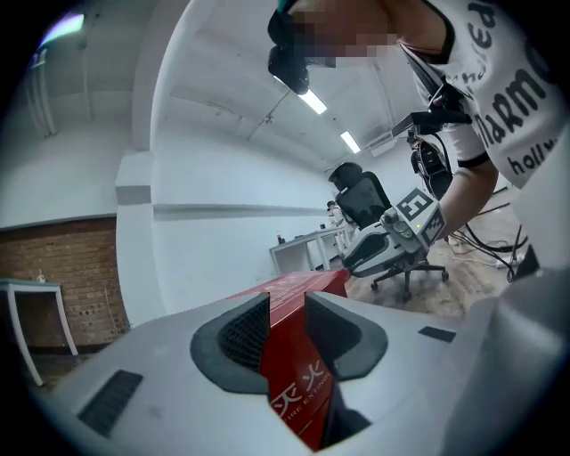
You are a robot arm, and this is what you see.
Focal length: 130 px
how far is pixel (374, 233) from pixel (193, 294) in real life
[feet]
It's about 6.0 ft.

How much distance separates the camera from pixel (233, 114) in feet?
Maybe 6.4 ft.

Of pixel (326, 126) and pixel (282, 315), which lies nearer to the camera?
The closer one is pixel (282, 315).

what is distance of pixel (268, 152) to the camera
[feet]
Pixel (268, 152) sits about 8.9 ft away.

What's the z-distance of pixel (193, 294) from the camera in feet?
It's about 4.3 ft away.

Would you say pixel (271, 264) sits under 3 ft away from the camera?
No.

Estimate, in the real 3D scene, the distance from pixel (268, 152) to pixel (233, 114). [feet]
That's roughly 3.4 ft.

